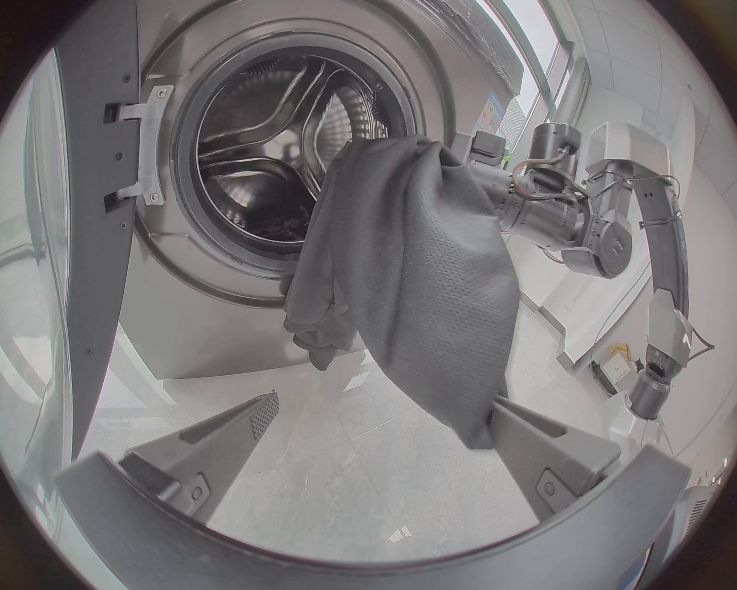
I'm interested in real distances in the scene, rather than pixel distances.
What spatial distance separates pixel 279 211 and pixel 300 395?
18.90 inches

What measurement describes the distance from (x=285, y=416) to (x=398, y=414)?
0.296m

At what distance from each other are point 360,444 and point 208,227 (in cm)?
51.0

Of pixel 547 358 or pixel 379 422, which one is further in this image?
pixel 547 358

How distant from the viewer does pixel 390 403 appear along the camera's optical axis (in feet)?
1.676

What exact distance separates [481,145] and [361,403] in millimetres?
563

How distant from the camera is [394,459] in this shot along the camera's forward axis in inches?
15.34

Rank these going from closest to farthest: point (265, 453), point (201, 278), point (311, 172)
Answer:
point (201, 278)
point (265, 453)
point (311, 172)

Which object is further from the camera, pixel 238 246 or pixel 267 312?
pixel 267 312

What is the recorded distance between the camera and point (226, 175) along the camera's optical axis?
368mm

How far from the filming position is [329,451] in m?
0.362

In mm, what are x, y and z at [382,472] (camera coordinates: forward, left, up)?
(358, -34, -405)

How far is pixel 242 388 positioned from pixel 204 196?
402mm

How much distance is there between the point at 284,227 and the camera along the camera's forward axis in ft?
1.310

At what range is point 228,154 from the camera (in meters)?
0.334

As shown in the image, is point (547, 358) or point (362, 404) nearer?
point (362, 404)

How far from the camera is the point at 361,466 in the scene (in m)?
0.356

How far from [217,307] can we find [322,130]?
0.454m

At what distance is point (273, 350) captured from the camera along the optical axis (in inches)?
15.83

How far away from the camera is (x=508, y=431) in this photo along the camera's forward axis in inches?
2.37

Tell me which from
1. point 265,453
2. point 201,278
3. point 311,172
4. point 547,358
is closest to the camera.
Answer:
point 201,278

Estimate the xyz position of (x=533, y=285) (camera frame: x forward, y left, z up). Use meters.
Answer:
(1.787, -1.802, 0.098)

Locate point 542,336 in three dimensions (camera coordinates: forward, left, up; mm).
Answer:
(1433, -1597, -388)
